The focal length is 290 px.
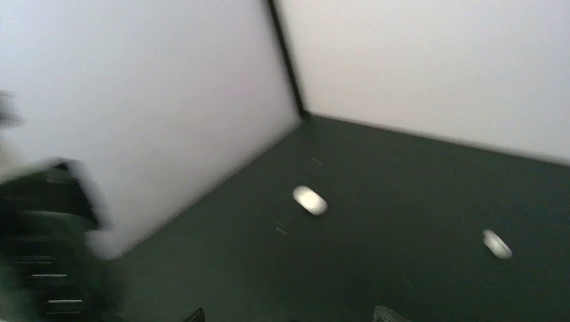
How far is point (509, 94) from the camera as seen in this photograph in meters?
0.535

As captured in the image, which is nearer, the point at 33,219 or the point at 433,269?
the point at 33,219

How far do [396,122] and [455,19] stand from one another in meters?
0.273

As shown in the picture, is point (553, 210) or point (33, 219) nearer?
point (33, 219)

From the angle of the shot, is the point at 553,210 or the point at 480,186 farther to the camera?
the point at 480,186

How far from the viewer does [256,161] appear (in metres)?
0.806

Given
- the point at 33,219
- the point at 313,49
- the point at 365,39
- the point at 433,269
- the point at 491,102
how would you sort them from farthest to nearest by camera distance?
1. the point at 313,49
2. the point at 365,39
3. the point at 491,102
4. the point at 433,269
5. the point at 33,219

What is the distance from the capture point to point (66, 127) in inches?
22.87

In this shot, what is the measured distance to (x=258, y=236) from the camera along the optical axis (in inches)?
22.90

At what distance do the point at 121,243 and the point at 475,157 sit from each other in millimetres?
825

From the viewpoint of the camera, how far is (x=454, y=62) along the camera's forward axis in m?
0.572

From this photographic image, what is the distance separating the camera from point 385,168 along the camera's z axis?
2.074 feet

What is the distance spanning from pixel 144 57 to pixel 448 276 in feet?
2.344

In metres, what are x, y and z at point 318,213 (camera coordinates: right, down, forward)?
(0.073, 0.104, 0.584)

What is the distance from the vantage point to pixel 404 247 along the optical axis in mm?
467

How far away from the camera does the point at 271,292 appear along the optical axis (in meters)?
0.474

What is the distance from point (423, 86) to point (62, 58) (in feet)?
2.436

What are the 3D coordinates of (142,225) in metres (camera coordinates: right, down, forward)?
(-0.354, 0.163, 0.739)

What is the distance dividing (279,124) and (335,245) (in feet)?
1.799

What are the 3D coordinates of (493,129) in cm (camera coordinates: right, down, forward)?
(43.3, -6.6, 58.9)

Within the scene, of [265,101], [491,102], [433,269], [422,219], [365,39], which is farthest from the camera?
[265,101]

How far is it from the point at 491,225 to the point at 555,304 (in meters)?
0.126

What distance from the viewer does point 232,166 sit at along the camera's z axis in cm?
88.8
